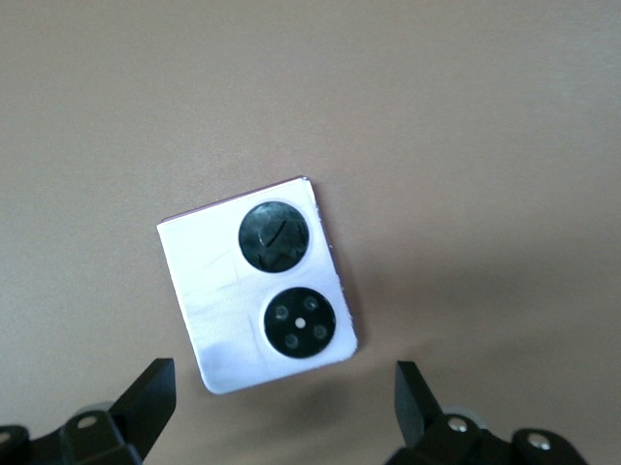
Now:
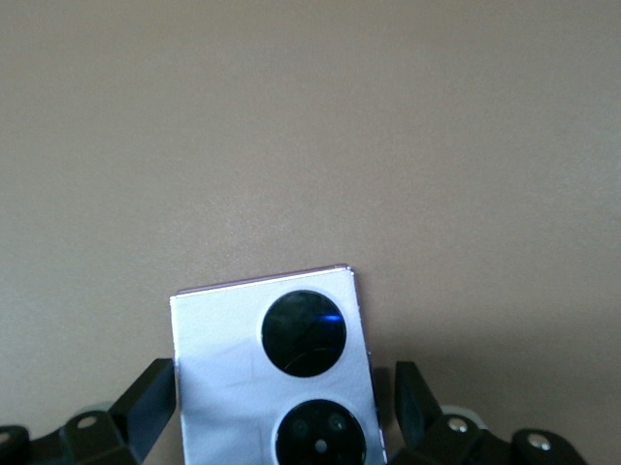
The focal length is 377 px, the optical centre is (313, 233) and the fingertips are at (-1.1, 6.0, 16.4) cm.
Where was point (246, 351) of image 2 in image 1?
[229, 259]
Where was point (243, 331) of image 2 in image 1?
[223, 244]
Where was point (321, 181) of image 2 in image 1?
[273, 106]
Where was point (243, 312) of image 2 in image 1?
[221, 228]
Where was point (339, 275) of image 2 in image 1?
[297, 185]
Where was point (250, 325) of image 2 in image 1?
[229, 237]
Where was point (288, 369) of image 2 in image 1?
[265, 268]
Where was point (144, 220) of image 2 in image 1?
[119, 164]
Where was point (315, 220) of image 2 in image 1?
[272, 142]
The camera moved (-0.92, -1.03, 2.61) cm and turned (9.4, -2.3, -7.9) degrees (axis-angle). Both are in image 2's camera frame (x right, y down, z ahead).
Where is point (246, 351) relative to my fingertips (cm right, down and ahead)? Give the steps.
Match in image 1: (229, 259)
Lens distortion: small
Without the rotation = (229, 259) rotated by (-9.4, 2.3, 7.9) degrees = (236, 311)
Shift in y = 311 - 351 = -40 px
Pixels from centre = 311 - 233 = 78 px
Depth = (focal length * move down - pixels from centre * move ahead) / shift = (377 * (-1.03) - 78 * 2.61) / (-40) = (-388.31 - 203.58) / (-40) = -591.89 / (-40) = 14.8 cm
Right of the camera = (x - centre x) * depth / focal length = (246 - 313) * 14.8 / 377 = -2.6 cm
Down from the camera = (y - centre y) * depth / focal length = (351 - 233) * 14.8 / 377 = 4.6 cm
From the fingertips = (right, down, depth) - fingertips = (-2.6, 4.6, 14.8) - (-1.1, 6.0, 16.4) = (-1.5, -1.4, -1.6) cm
Between the fingers? maybe
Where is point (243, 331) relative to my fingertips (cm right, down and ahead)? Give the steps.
Match in image 1: (223, 244)
Lens distortion: small
Without the rotation = (223, 244) rotated by (-9.4, 2.3, 7.9) degrees = (233, 295)
Shift in y = 295 - 331 = -36 px
Pixels from centre = 295 - 233 = 62 px
Depth = (focal length * move down - pixels from centre * move ahead) / shift = (377 * (-1.03) - 62 * 2.61) / (-36) = (-388.31 - 161.82) / (-36) = -550.13 / (-36) = 15.3 cm
Right of the camera = (x - centre x) * depth / focal length = (243 - 313) * 15.3 / 377 = -2.8 cm
Down from the camera = (y - centre y) * depth / focal length = (331 - 233) * 15.3 / 377 = 4.0 cm
From the fingertips = (right, down, depth) - fingertips = (-2.8, 4.0, 15.3) - (-1.1, 6.0, 16.4) = (-1.7, -2.0, -1.1) cm
Between the fingers? no
